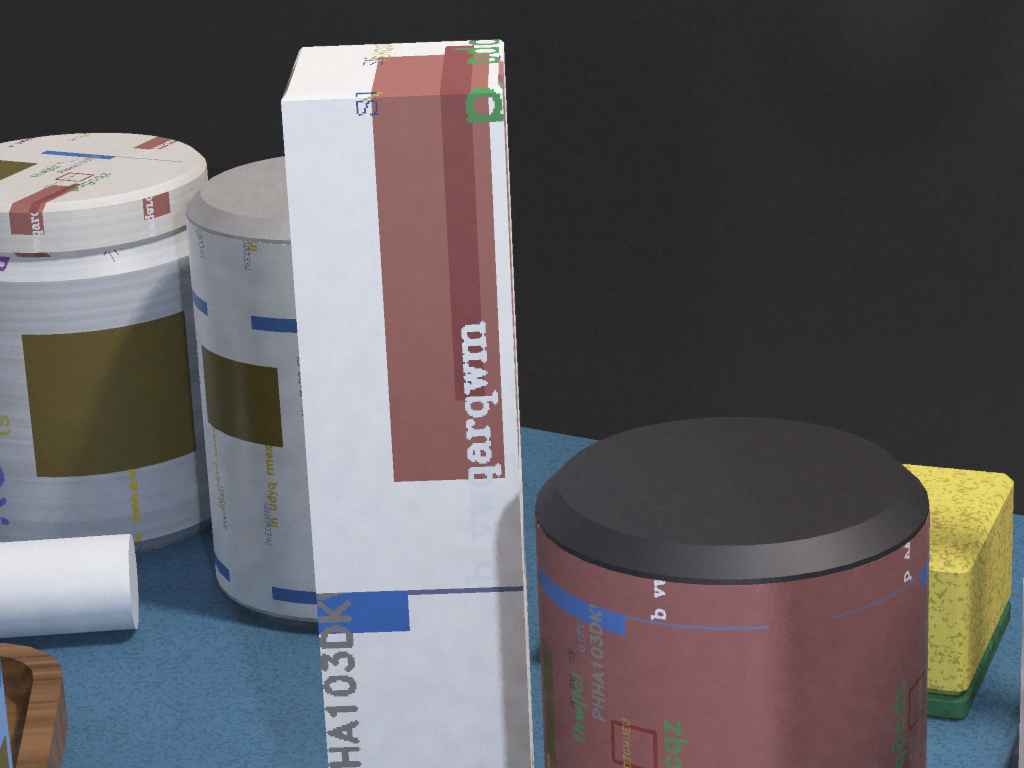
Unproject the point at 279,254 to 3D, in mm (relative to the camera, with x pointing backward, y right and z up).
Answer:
(-644, -57, 32)

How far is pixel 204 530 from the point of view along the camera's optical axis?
747 mm

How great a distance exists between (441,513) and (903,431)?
16.98 inches

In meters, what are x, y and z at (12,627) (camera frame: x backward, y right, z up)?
(-0.672, -0.127, -0.062)

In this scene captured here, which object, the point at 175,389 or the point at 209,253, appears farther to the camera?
the point at 175,389

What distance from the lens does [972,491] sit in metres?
0.646

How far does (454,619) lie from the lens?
1.641ft

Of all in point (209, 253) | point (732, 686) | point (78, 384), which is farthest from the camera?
point (78, 384)

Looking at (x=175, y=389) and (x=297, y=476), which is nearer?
(x=297, y=476)

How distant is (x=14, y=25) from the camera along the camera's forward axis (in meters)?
1.054

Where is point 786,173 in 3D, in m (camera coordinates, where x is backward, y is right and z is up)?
(-0.891, 0.093, 0.071)

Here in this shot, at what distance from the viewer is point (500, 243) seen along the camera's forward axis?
47.5cm

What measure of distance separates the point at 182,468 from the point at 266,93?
0.301 m

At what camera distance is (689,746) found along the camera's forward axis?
424 mm

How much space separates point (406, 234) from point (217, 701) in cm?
20.6

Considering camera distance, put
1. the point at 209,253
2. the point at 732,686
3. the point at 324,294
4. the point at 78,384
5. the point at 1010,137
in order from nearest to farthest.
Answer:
the point at 732,686, the point at 324,294, the point at 209,253, the point at 78,384, the point at 1010,137

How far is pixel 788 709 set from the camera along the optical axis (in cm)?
42.1

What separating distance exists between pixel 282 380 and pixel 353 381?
6.82 inches

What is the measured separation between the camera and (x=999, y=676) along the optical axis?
0.640 metres

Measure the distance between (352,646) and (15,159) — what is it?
0.284 metres

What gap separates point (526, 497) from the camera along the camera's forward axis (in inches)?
29.95

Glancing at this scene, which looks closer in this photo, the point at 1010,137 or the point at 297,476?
the point at 297,476
